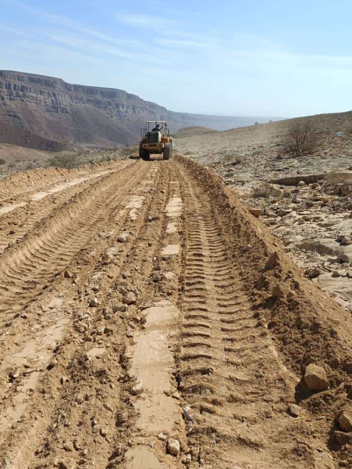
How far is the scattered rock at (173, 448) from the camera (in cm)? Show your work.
Endpoints: (173, 438), (173, 456)
Real span ~ 12.6 cm
Apparent span = 456 - 438 = 18 px
Focal length ~ 390 px
Distance = focal length * real span / apparent span = 390 * 12.6 / 18 = 273.0 cm
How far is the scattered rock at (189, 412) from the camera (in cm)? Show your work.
Endpoints: (186, 405), (191, 421)
Real span ~ 13.0 cm
Apparent span = sqrt((191 - 186)**2 + (421 - 405)**2) = 17 px
Distance = focal length * real span / apparent span = 390 * 13.0 / 17 = 298.2 cm
